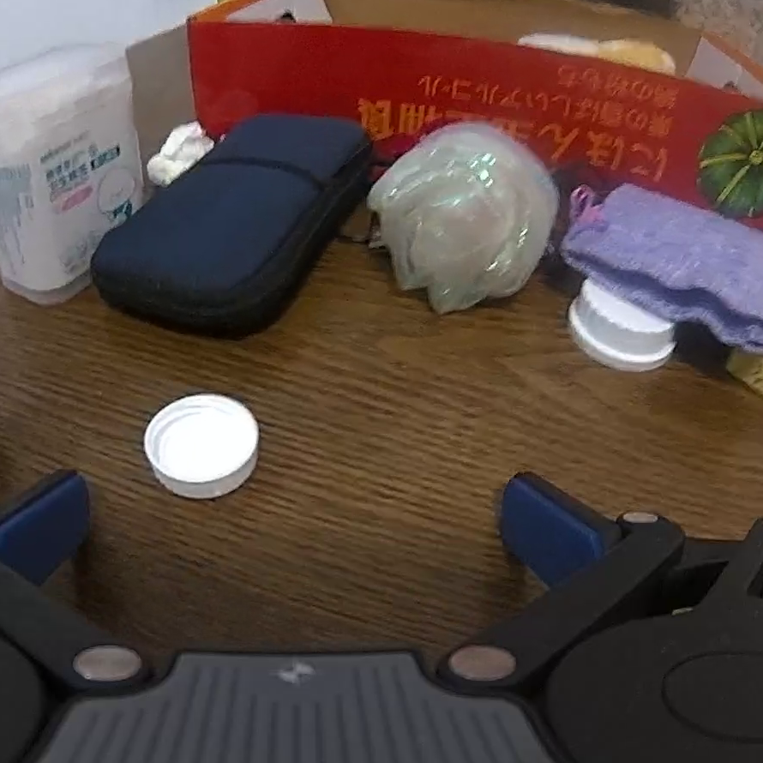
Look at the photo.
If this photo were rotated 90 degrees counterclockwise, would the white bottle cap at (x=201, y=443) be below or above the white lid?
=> below
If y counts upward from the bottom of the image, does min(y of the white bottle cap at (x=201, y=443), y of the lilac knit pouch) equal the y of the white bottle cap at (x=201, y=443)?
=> yes
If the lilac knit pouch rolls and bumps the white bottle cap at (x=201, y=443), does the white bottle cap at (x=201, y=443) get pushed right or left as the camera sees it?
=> left
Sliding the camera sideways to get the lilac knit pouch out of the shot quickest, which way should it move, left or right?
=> left
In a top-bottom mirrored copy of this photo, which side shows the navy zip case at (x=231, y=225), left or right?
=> left
